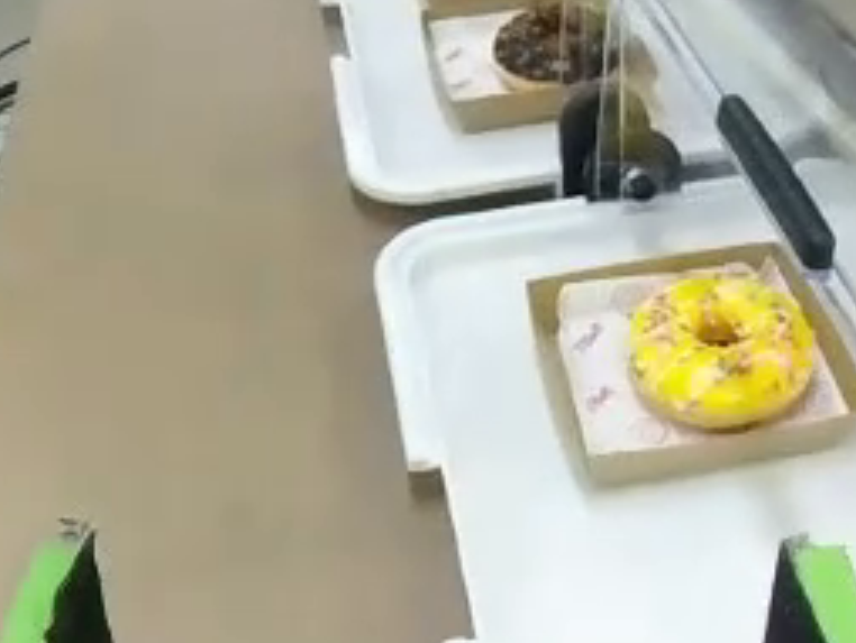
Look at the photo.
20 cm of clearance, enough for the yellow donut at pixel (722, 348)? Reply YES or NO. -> YES
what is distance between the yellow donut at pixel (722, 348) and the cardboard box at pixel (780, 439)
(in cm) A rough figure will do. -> 5 cm
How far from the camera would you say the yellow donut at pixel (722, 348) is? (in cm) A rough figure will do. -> 58 cm
